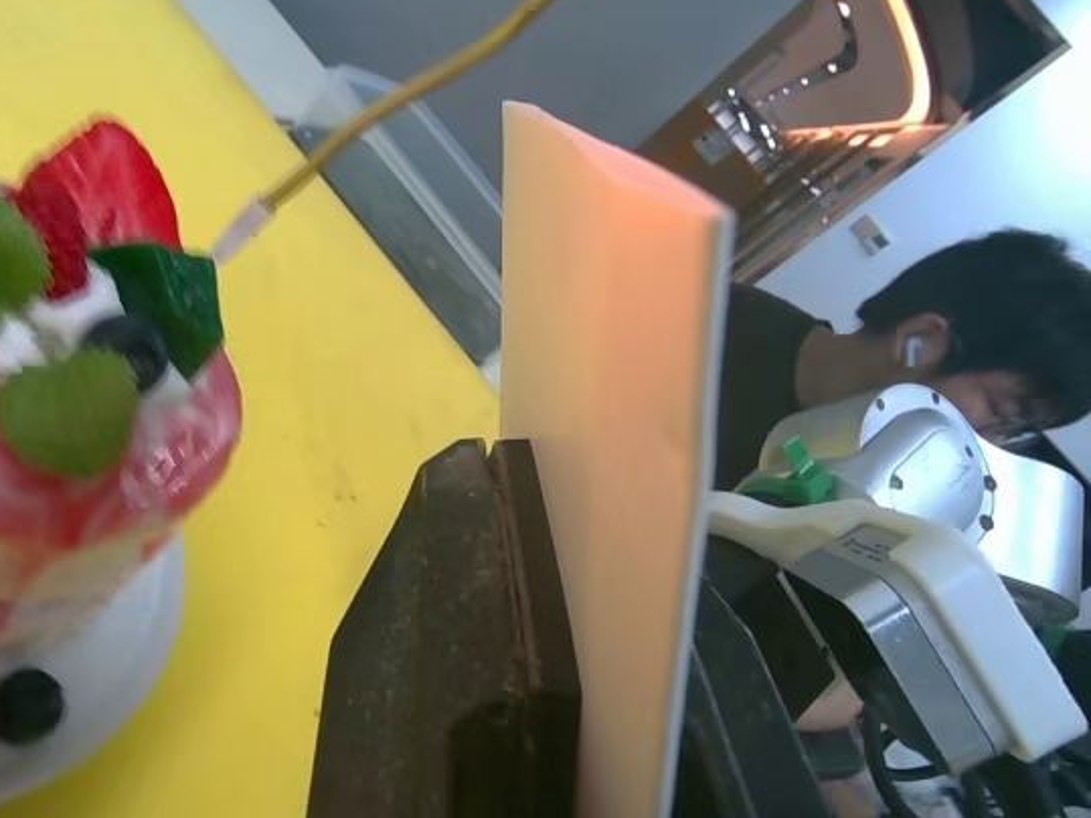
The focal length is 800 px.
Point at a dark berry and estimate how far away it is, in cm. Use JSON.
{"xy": [31, 701], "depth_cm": 14.1}
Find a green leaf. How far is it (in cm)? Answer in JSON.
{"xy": [63, 414], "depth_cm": 11.3}
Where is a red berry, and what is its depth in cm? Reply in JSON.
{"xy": [45, 201], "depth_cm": 13.3}
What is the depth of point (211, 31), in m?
0.53
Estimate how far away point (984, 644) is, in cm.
14.8
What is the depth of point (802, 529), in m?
0.19
